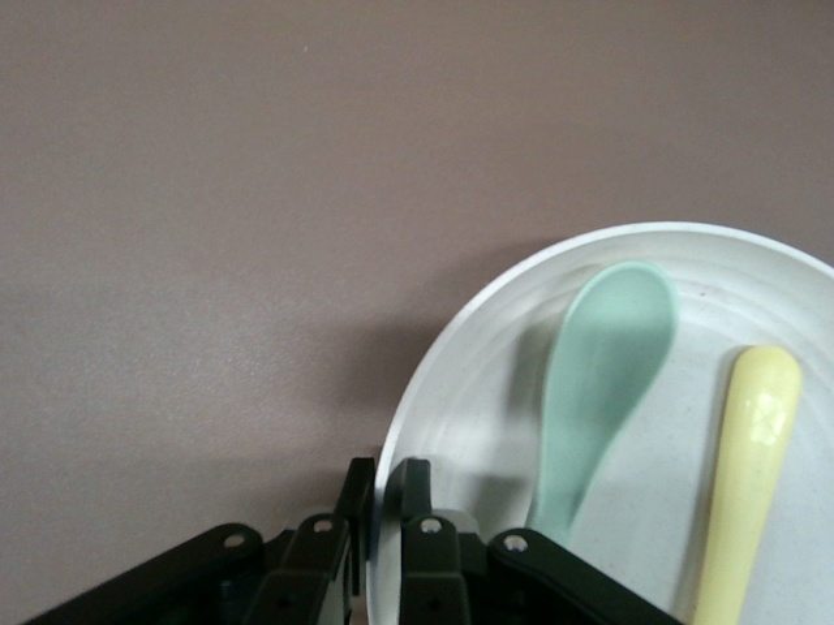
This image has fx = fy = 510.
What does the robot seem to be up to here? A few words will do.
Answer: Gripping a plate by its rim
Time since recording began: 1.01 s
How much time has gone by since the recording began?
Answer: 1.01 s have gone by since the recording began.
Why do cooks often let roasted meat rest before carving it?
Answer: Resting helps the meat keep more of its juices when it is cut.
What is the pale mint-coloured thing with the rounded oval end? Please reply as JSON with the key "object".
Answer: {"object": "spoon"}
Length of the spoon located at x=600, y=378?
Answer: 8.7 centimeters
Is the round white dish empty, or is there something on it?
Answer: It isn't empty; there are things lying on it.
